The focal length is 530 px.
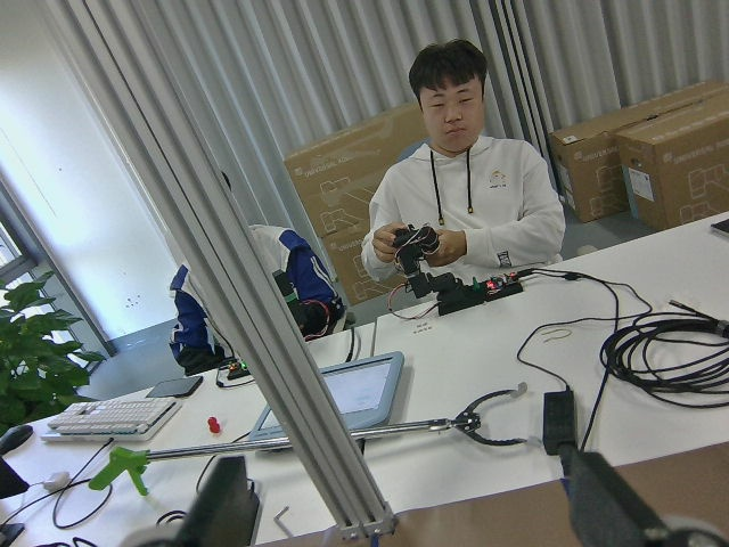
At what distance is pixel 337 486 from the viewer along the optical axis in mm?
614

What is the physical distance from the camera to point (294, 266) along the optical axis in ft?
5.370

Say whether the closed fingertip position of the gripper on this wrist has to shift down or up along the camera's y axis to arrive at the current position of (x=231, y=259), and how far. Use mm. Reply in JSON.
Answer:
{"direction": "up", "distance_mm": 71}

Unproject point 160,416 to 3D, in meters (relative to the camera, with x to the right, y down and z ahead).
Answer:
(-0.486, 0.336, 1.246)

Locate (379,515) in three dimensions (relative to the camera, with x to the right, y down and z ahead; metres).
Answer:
(0.015, 0.289, 0.633)

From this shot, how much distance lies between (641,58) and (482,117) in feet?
7.193

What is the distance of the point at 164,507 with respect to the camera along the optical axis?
3.195ft

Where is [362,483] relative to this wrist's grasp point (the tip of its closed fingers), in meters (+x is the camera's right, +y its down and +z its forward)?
(-0.017, 0.186, 0.453)

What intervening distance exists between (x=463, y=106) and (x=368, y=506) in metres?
1.128

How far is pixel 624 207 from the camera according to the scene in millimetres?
3015

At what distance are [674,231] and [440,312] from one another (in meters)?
0.546

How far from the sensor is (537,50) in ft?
10.167

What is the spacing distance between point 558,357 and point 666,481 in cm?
37.8

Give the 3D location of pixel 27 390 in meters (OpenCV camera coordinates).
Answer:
(-1.652, 0.569, 2.571)

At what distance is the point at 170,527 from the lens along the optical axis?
85.9 centimetres

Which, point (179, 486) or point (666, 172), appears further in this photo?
point (666, 172)

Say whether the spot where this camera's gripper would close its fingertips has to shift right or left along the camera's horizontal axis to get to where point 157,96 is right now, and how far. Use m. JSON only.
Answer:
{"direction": "left", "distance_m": 0.189}

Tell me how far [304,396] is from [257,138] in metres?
3.029

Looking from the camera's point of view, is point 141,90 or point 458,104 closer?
point 141,90

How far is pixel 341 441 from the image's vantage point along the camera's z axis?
0.589 meters

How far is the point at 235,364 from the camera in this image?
1.352 meters

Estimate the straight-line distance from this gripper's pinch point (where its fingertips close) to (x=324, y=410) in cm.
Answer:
42.6

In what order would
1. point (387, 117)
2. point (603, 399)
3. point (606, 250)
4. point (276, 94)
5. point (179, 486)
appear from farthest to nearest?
point (276, 94)
point (387, 117)
point (606, 250)
point (179, 486)
point (603, 399)

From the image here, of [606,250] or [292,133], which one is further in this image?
[292,133]

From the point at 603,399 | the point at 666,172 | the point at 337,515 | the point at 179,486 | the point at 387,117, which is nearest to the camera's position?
the point at 337,515

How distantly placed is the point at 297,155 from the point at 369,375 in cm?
210.2

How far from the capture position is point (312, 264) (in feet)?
5.340
